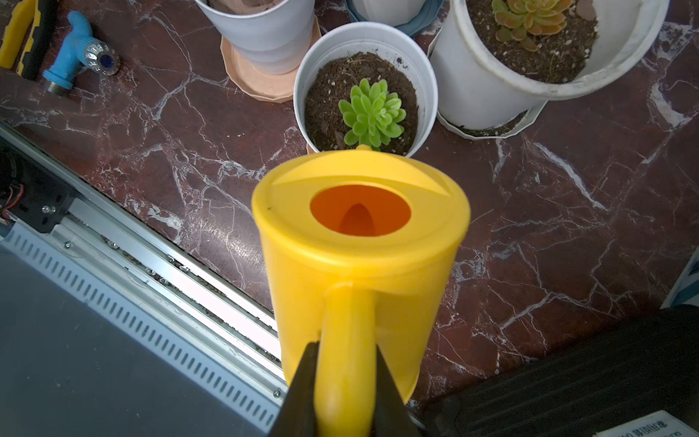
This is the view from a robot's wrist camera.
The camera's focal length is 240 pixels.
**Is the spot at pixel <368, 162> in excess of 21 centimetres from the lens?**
Nope

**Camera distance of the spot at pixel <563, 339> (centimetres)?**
~33.3 centimetres

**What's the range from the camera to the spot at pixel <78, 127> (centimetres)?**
~35.3 centimetres

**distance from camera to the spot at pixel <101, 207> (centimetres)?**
~35.1 centimetres

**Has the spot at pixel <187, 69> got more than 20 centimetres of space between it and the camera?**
Yep

